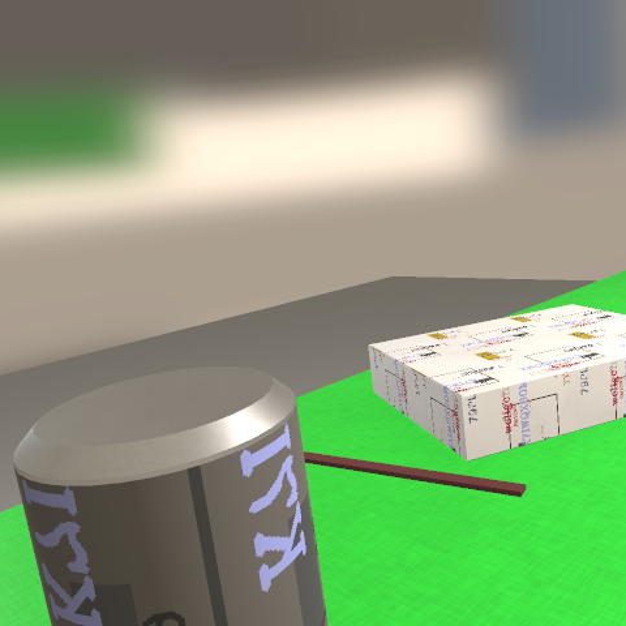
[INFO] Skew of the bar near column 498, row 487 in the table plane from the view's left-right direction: 36 degrees
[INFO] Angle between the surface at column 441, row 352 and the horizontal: 0 degrees
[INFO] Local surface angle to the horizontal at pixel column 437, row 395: 90 degrees
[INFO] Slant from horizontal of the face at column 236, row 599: 90 degrees
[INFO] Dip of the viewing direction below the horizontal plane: 10 degrees
